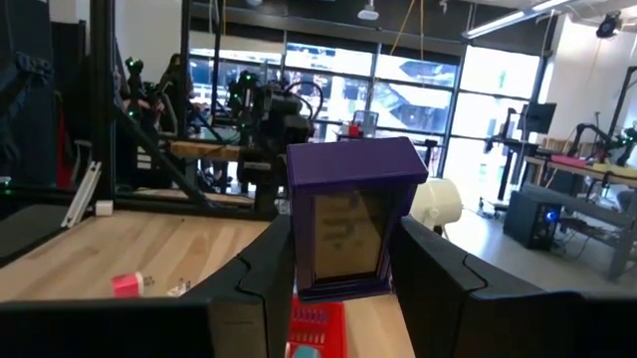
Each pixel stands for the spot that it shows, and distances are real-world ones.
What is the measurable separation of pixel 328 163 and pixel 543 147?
4.092 meters

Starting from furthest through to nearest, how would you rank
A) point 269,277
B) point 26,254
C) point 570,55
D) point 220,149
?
point 570,55 > point 220,149 > point 26,254 > point 269,277

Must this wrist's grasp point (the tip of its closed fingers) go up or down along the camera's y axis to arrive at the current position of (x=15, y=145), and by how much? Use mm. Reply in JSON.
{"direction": "up", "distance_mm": 87}

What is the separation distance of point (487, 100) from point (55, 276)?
505.1 cm

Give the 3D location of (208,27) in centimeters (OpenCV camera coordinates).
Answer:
(-125.2, -172.1, 374.5)

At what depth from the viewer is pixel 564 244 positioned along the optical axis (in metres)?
3.007

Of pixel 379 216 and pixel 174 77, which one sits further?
pixel 174 77

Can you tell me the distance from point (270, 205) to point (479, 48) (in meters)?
4.682

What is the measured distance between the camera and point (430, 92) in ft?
14.919

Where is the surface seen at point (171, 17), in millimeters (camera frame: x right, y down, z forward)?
(-1501, -1643, 3343)

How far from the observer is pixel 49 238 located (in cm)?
56.8

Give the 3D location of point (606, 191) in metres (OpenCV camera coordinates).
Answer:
(2.622, 0.140, 2.916)

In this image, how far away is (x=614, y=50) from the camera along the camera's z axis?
3838 mm

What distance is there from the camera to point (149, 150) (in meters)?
0.712

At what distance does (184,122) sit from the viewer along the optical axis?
76.22 inches

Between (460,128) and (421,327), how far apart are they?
4.988 m

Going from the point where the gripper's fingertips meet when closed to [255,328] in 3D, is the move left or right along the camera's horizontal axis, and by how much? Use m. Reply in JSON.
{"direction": "left", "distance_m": 0.021}

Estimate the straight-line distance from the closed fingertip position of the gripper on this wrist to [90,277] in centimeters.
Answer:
51.2

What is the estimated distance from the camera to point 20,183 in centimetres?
75.7

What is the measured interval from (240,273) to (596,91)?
17.220 ft

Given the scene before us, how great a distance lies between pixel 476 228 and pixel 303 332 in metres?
3.421

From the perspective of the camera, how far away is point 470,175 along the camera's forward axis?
464.6cm

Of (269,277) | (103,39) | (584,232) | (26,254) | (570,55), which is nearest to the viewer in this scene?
(269,277)

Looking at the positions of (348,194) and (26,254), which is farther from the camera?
(26,254)

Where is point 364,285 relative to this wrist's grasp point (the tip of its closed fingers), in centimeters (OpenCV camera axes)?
(0.8, 2.3, 1.5)

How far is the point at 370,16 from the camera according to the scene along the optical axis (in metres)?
4.074

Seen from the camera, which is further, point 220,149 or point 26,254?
point 220,149
